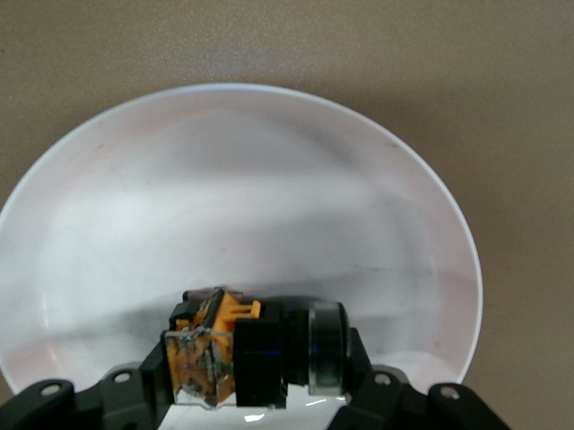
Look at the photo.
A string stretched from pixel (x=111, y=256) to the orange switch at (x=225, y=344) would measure 0.058 m.
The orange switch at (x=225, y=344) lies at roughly 0.123 m from the camera.
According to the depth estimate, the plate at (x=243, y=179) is 0.130 m from the camera.
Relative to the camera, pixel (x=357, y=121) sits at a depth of 0.114 m.
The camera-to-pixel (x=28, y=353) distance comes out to 0.133 m.
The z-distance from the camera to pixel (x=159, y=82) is 0.121 m.
